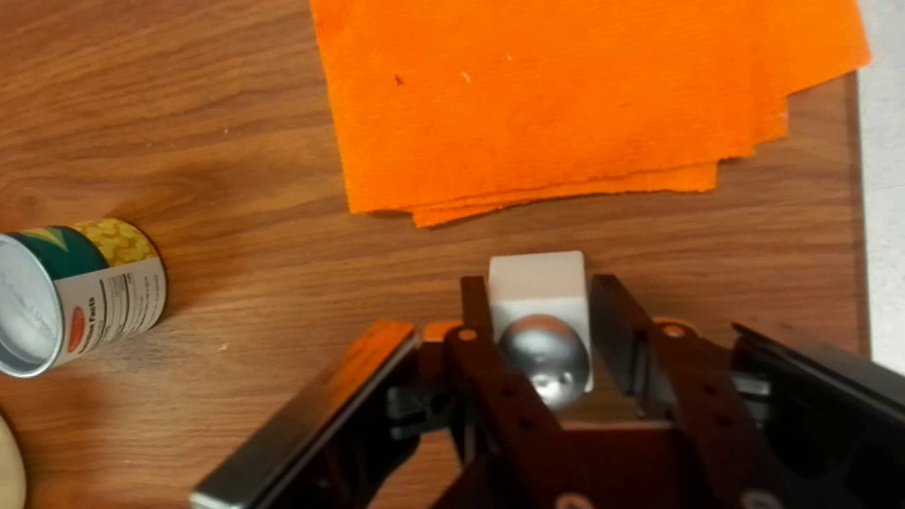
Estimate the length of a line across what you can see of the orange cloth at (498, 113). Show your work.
Real size ~ 17.0 cm
Edges: (333, 113), (785, 113)
Size in pixels = 785 - 333 = 452 px
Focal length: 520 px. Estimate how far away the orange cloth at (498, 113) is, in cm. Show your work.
Distance = focal length * real size / size in pixels = 520 * 17.0 / 452 = 19.6 cm
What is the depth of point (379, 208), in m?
0.220
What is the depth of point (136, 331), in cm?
27.0
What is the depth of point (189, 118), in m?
0.253
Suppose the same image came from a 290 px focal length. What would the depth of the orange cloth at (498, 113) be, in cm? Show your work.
Distance = focal length * real size / size in pixels = 290 * 17.0 / 452 = 10.9 cm
